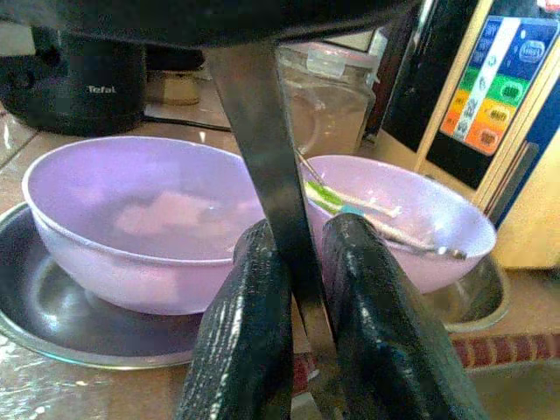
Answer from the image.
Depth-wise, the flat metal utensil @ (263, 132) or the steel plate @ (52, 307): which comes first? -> The flat metal utensil
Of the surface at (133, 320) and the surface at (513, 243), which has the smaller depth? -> The surface at (133, 320)
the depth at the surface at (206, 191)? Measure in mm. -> 242 millimetres
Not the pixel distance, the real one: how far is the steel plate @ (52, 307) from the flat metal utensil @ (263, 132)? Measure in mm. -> 168 millimetres
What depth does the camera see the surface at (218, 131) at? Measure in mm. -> 494 millimetres
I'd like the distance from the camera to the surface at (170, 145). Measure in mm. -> 245 millimetres
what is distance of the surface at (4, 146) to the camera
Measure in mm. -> 336 millimetres
